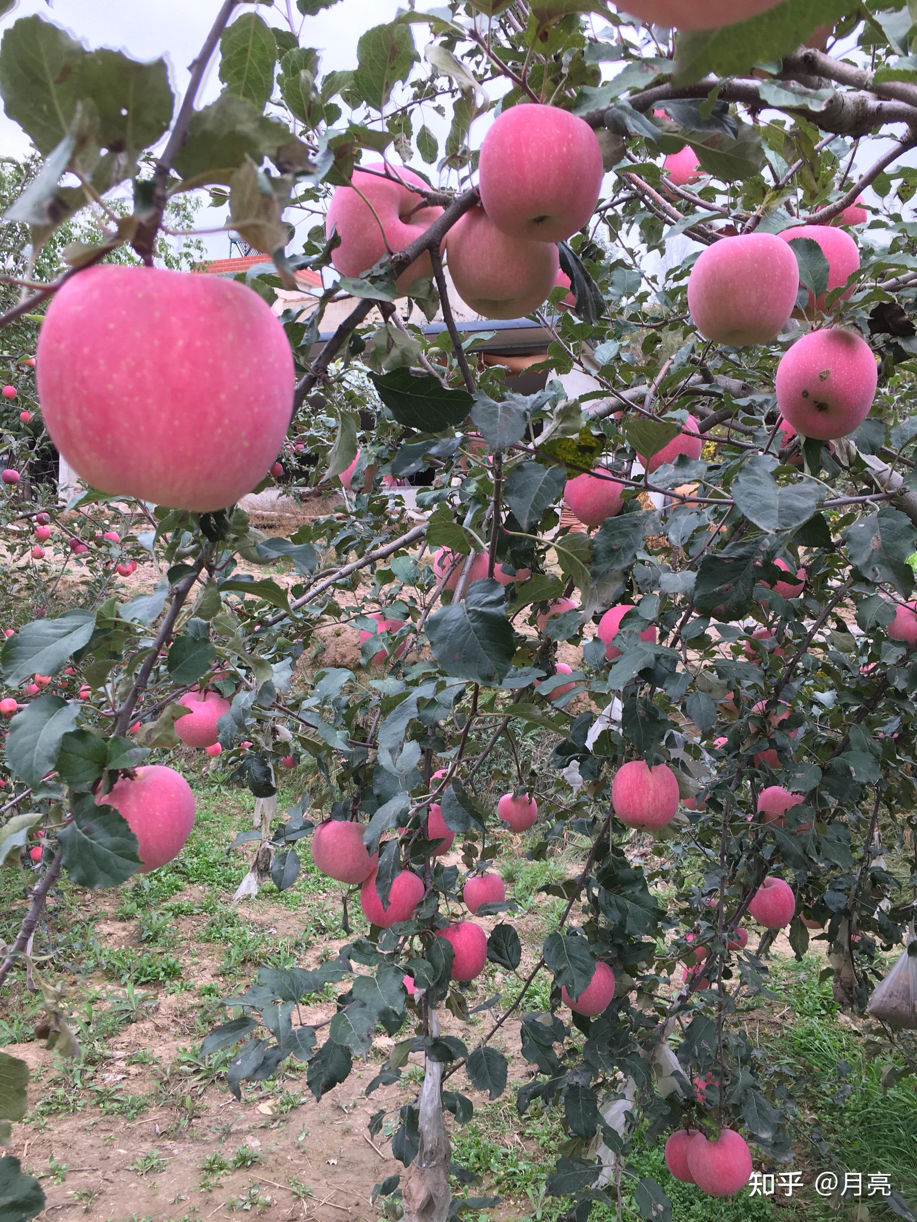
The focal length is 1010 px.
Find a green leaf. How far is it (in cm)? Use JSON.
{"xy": [475, 634], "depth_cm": 70.8}
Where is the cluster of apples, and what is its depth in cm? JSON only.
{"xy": [497, 227], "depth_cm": 66.2}
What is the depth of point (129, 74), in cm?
44.2
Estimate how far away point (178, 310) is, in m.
0.48
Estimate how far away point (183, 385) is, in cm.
48.9
